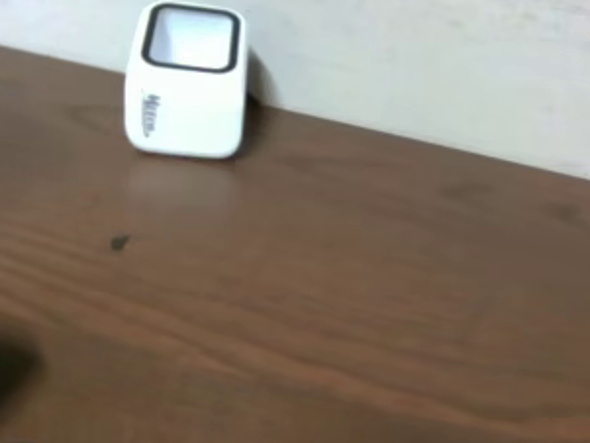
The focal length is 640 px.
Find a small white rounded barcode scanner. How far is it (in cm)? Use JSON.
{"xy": [189, 49], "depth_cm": 49.5}
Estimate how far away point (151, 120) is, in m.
0.471
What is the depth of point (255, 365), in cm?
32.3
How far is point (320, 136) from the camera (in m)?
0.561
